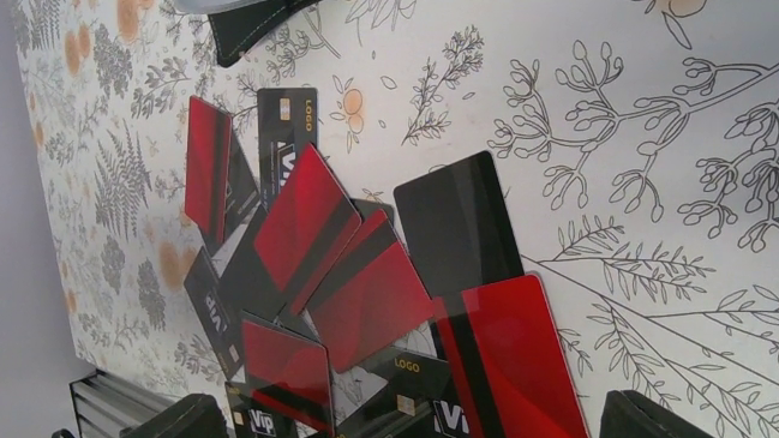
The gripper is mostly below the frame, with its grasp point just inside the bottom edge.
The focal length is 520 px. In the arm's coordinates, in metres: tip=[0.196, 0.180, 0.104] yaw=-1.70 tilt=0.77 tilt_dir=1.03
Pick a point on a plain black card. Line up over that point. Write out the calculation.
Plain black card: at (453, 214)
Where the gripper would land: (625, 303)
Offset right in the image ≈ -0.069 m
Offset up in the image ≈ 0.024 m
Image right, in the arm's axes = (cos(yaw), sin(yaw)) = (cos(-1.70), sin(-1.70)) = (-0.129, -0.992)
Image up, in the arm's axes = (-sin(yaw), cos(yaw)) = (0.992, -0.129)
Move = offset right × image right + offset up × image up = -0.069 × (-0.129, -0.992) + 0.024 × (0.992, -0.129) = (0.033, 0.065) m
Target = tip + move = (0.196, 0.180) + (0.033, 0.065) = (0.229, 0.245) m
Length of the move = √(0.033² + 0.065²) = 0.073 m
Lined up already (within 0.02 m)? 0.073 ≥ 0.02, so no
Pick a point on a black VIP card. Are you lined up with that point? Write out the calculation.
Black VIP card: at (220, 325)
Where the gripper would land: (625, 303)
Offset right in the image ≈ -0.278 m
Offset up in the image ≈ -0.068 m
Image right, in the arm's axes = (cos(yaw), sin(yaw)) = (cos(-1.70), sin(-1.70)) = (-0.129, -0.992)
Image up, in the arm's axes = (-sin(yaw), cos(yaw)) = (0.992, -0.129)
Move = offset right × image right + offset up × image up = -0.278 × (-0.129, -0.992) + (-0.068) × (0.992, -0.129) = (-0.032, 0.285) m
Target = tip + move = (0.196, 0.180) + (-0.032, 0.285) = (0.164, 0.465) m
Length of the move = √((-0.032)² + 0.285²) = 0.287 m
Lined up (within 0.02 m)? 0.287 ≥ 0.02, so no
